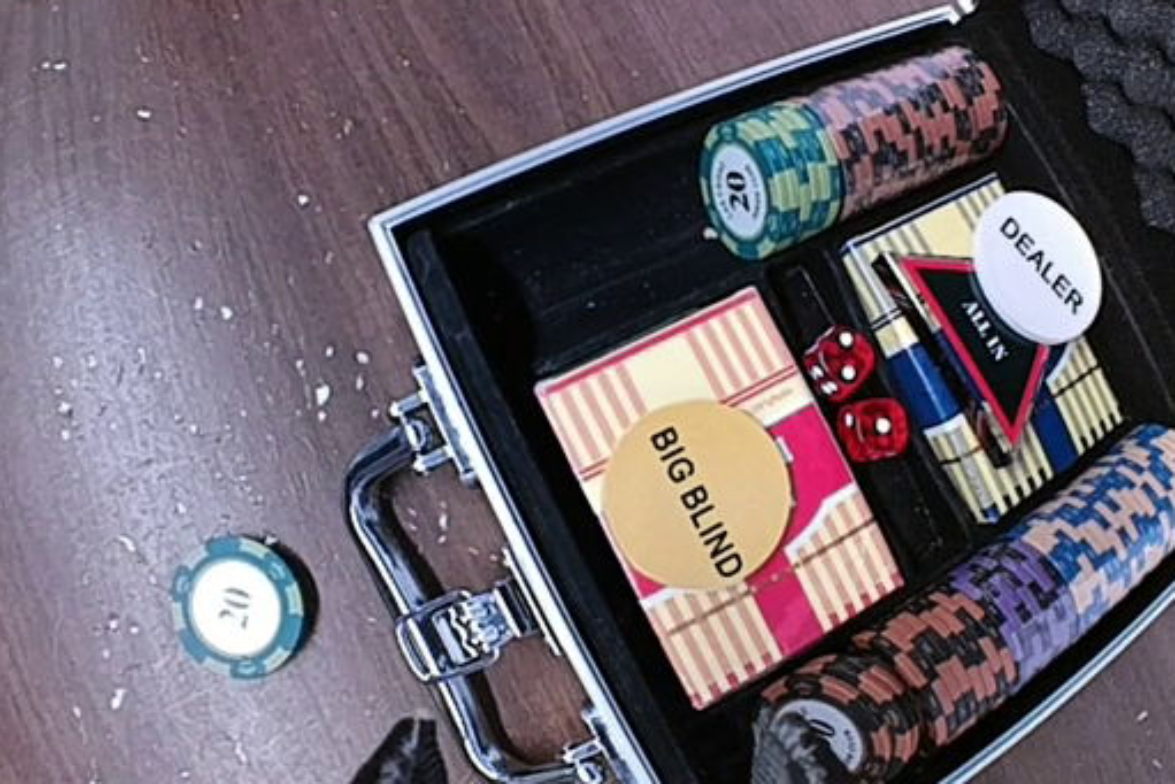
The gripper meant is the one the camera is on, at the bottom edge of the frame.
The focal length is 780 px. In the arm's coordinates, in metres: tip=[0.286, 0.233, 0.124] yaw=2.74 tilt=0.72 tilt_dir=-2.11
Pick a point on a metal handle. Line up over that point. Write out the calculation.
Metal handle: at (428, 612)
Going straight down, the gripper lands at: (555, 662)
Error right in the picture ≈ -0.032 m
Error up in the picture ≈ 0.015 m
Picture right, in the arm's axes = (cos(yaw), sin(yaw)) = (cos(2.74), sin(2.74)) = (-0.920, 0.391)
Picture up, in the arm's axes = (-sin(yaw), cos(yaw)) = (-0.391, -0.920)
Move = error right × picture right + error up × picture up = -0.032 × (-0.920, 0.391) + 0.015 × (-0.391, -0.920) = (0.024, -0.026) m
New position = tip + move = (0.286, 0.233) + (0.024, -0.026) = (0.310, 0.207) m
Length of the move = √(0.024² + (-0.026)²) = 0.035 m
Lined up before moving (within 0.02 m)? 0.035 ≥ 0.02, so no
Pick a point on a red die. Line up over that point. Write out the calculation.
Red die: at (842, 359)
Going straight down, the gripper lands at: (555, 662)
Error right in the picture ≈ 0.078 m
Error up in the picture ≈ 0.080 m
Picture right, in the arm's axes = (cos(yaw), sin(yaw)) = (cos(2.74), sin(2.74)) = (-0.920, 0.391)
Picture up, in the arm's axes = (-sin(yaw), cos(yaw)) = (-0.391, -0.920)
Move = error right × picture right + error up × picture up = 0.078 × (-0.920, 0.391) + 0.080 × (-0.391, -0.920) = (-0.103, -0.043) m
New position = tip + move = (0.286, 0.233) + (-0.103, -0.043) = (0.183, 0.190) m
Length of the move = √((-0.103)² + (-0.043)²) = 0.112 m
Lined up before moving (within 0.02 m)? 0.112 ≥ 0.02, so no
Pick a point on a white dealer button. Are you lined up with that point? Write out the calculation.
White dealer button: at (1035, 267)
Going straight down, the gripper lands at: (555, 662)
Error right in the picture ≈ 0.137 m
Error up in the picture ≈ 0.102 m
Picture right, in the arm's axes = (cos(yaw), sin(yaw)) = (cos(2.74), sin(2.74)) = (-0.920, 0.391)
Picture up, in the arm's axes = (-sin(yaw), cos(yaw)) = (-0.391, -0.920)
Move = error right × picture right + error up × picture up = 0.137 × (-0.920, 0.391) + 0.102 × (-0.391, -0.920) = (-0.166, -0.040) m
New position = tip + move = (0.286, 0.233) + (-0.166, -0.040) = (0.120, 0.193) m
Length of the move = √((-0.166)² + (-0.040)²) = 0.171 m
Lined up (within 0.02 m)? 0.171 ≥ 0.02, so no
